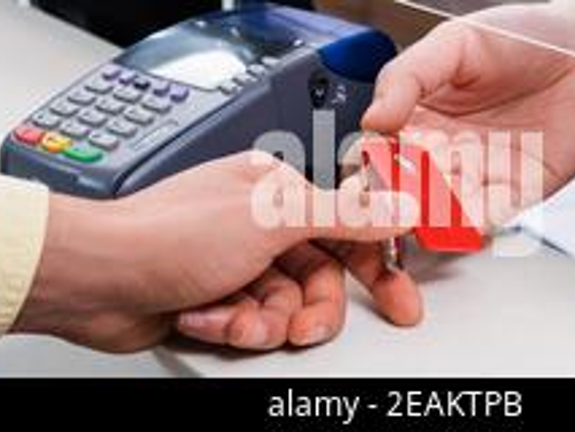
depth to the red key fob: 86.1 cm.
the red key fob longest dimension: 7.1 cm.
